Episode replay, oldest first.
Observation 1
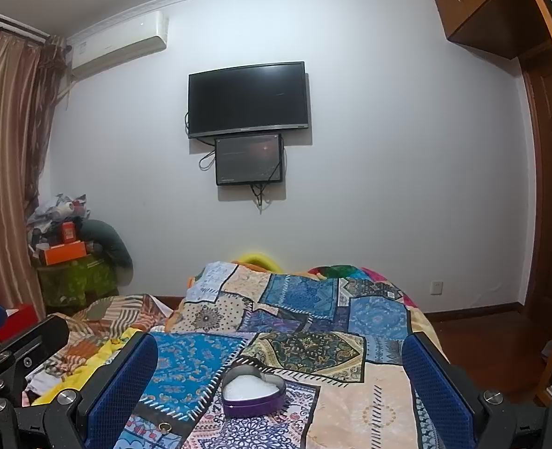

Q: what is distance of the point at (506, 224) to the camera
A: 1.57 meters
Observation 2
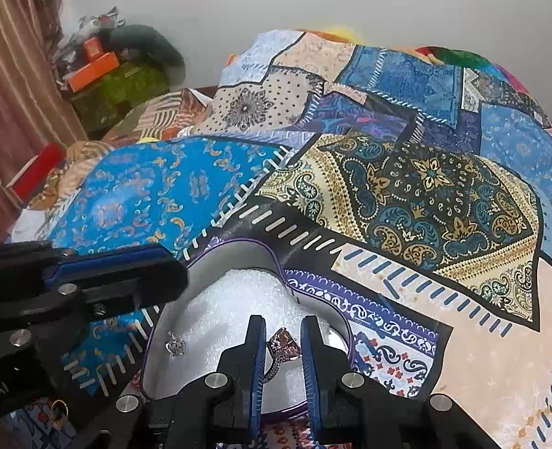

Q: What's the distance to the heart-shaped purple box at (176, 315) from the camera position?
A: 0.14 meters
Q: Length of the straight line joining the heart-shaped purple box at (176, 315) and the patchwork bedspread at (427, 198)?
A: 0.19 meters
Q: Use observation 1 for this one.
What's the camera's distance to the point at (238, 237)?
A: 1.75 meters
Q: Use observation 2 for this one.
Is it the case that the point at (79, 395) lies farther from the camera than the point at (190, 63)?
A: No
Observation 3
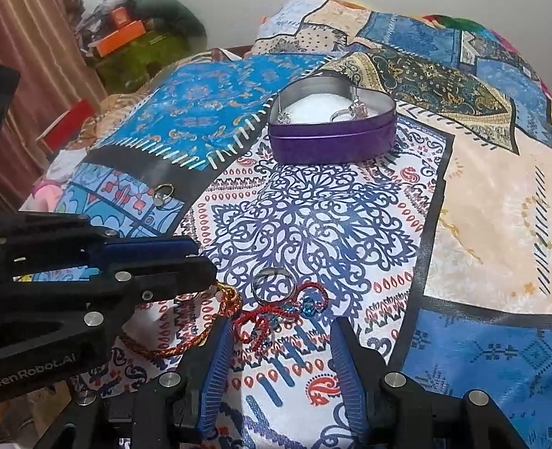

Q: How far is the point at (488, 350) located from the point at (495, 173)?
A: 0.17 meters
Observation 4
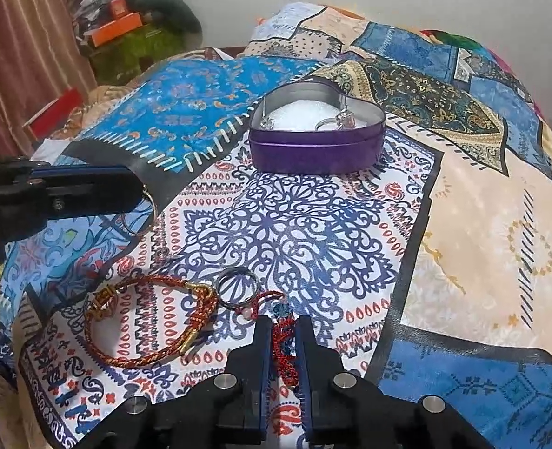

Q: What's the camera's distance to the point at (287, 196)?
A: 0.18 meters
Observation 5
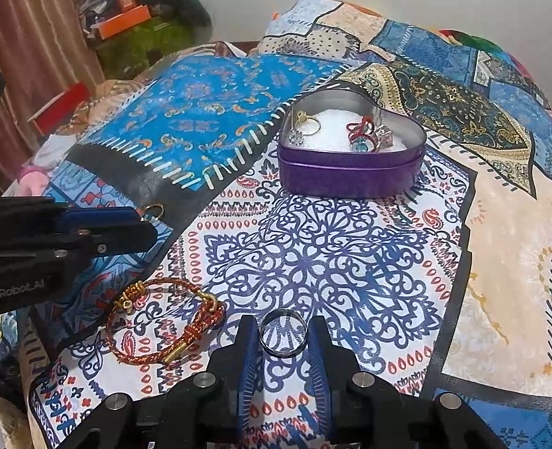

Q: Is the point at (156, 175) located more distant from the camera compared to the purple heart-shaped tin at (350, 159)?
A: Yes
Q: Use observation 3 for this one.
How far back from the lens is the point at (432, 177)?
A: 0.18 meters
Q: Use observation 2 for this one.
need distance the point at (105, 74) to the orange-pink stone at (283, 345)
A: 1.56 meters
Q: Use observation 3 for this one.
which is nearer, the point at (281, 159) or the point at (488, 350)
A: The point at (488, 350)
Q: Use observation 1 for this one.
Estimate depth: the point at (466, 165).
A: 1.56 meters
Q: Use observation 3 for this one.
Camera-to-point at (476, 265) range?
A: 0.11 meters
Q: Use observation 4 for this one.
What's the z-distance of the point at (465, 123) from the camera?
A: 0.26 meters
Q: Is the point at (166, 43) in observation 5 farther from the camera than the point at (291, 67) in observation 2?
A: Yes
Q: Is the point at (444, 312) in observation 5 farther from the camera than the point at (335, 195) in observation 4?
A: No
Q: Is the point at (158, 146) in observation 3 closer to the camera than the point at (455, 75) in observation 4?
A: Yes
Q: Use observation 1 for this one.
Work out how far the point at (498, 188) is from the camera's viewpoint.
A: 1.55 meters
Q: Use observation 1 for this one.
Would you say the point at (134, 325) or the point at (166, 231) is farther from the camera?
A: The point at (166, 231)
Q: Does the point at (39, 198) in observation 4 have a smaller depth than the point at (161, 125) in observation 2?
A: Yes
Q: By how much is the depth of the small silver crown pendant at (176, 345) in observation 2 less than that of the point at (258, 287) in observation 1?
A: 0.87 meters
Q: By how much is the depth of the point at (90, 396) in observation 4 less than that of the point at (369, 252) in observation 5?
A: 0.05 meters
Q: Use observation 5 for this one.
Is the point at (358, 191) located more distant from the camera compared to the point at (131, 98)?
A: No
